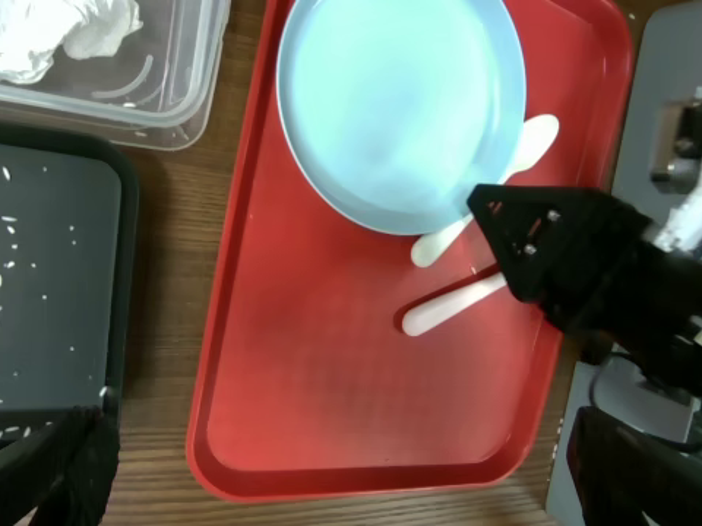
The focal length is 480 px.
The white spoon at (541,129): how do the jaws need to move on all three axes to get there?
Right by 15.0 centimeters, up by 0.7 centimeters and forward by 29.4 centimeters
